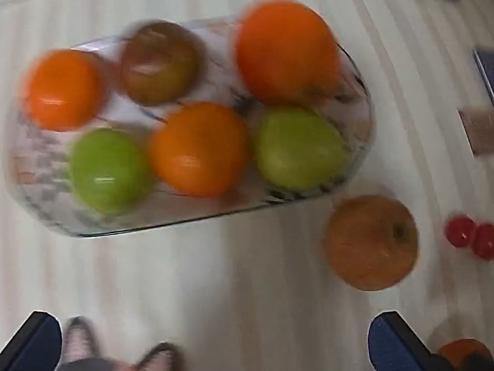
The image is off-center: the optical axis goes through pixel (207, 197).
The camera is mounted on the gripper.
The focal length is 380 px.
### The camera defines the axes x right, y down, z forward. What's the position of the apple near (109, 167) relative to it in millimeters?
(-62, -22, 221)

